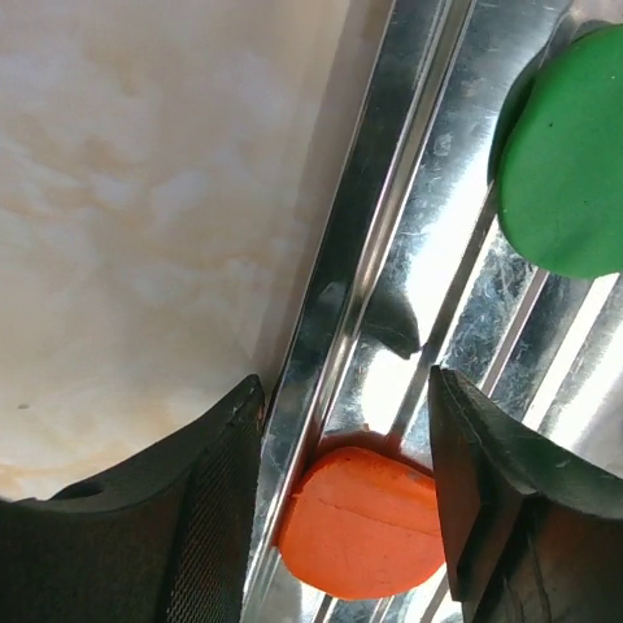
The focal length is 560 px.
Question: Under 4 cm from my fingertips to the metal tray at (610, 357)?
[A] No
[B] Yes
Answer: [A] No

